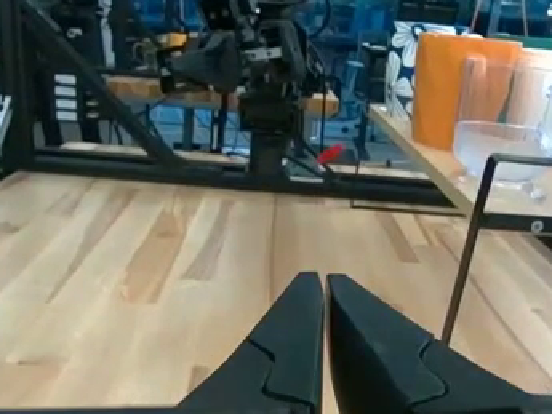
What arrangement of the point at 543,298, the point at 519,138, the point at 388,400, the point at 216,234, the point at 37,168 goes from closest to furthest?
the point at 388,400
the point at 519,138
the point at 543,298
the point at 216,234
the point at 37,168

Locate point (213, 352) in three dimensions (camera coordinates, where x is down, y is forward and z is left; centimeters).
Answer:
(11.0, 39.4, 4.7)

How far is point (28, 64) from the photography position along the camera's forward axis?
71.6 centimetres

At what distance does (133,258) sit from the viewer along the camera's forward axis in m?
0.528

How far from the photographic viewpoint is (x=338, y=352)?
94 millimetres

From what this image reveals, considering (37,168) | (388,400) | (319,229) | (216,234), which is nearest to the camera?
(388,400)

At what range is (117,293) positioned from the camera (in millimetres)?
462

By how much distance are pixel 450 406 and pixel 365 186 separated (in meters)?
0.723

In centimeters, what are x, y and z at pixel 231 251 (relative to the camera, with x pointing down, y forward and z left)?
(4.8, 56.5, 4.8)

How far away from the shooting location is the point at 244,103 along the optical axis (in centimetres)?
72.5

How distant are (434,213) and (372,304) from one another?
68.8cm

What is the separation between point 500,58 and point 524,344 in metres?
0.242

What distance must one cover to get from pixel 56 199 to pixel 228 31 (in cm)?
30.3

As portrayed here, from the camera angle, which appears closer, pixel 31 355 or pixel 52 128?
pixel 31 355

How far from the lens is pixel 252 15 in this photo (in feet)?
1.964

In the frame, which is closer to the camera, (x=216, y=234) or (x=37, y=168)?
(x=216, y=234)

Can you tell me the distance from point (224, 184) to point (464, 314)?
15.71 inches

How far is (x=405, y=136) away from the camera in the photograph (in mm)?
500

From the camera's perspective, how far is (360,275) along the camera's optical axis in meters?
0.536

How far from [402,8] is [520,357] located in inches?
165.97

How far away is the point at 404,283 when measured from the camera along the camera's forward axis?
529 mm

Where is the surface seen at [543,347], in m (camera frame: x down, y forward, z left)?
(0.120, 0.435, -0.227)
